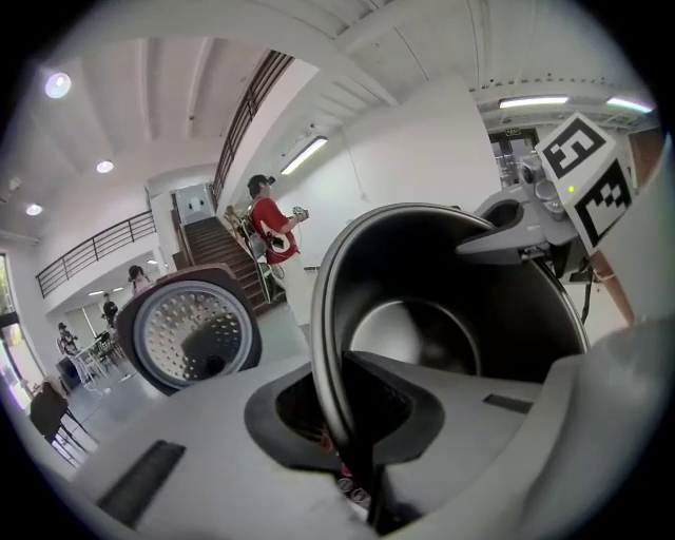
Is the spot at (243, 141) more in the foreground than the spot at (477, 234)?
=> No.
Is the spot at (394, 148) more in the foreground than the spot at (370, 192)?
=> Yes.
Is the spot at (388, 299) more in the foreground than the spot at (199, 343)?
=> Yes.
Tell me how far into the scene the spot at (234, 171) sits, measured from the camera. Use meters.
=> 2.5m.
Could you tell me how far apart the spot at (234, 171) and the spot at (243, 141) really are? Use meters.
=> 0.7m.
